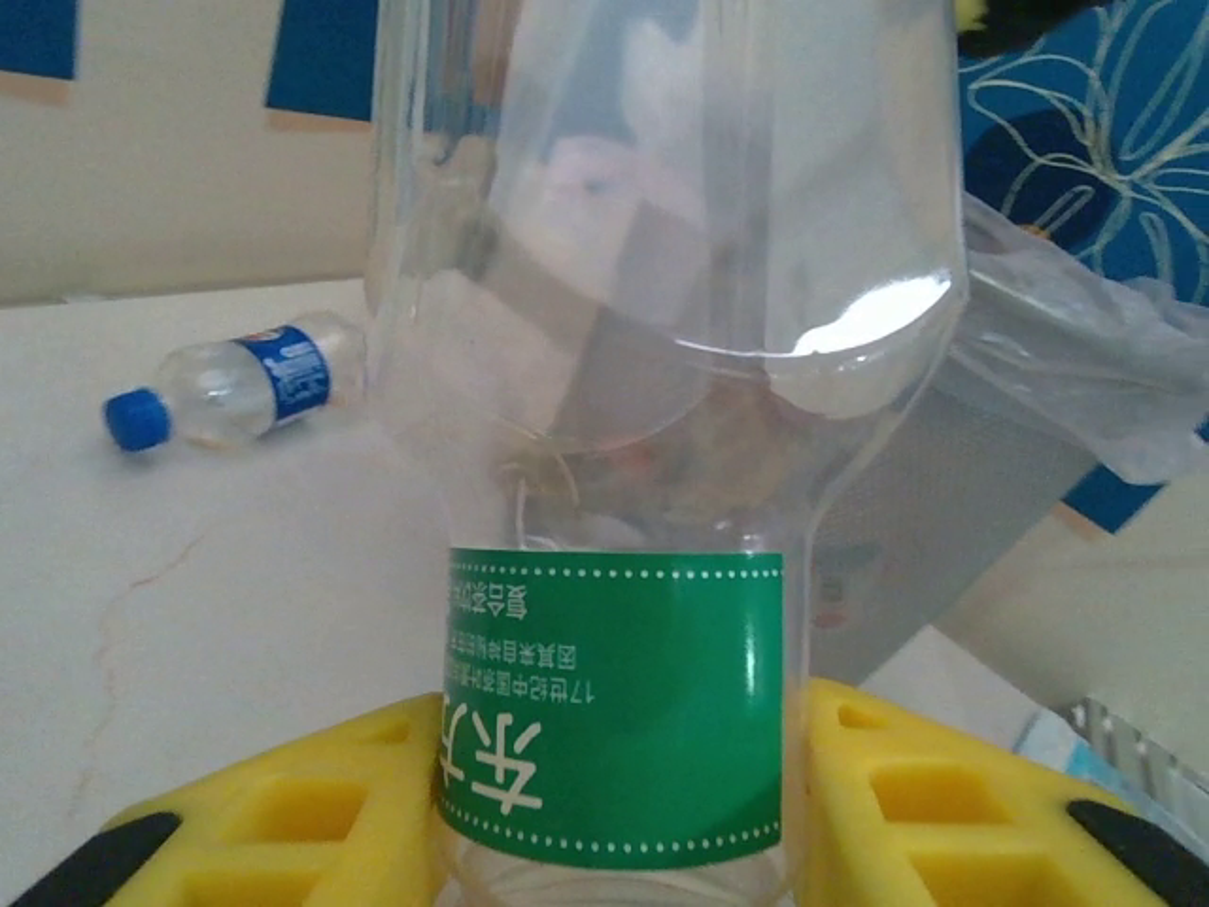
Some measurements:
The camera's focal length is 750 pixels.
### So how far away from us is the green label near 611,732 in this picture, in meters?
0.064 m.

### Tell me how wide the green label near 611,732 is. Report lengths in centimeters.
3.2 cm.

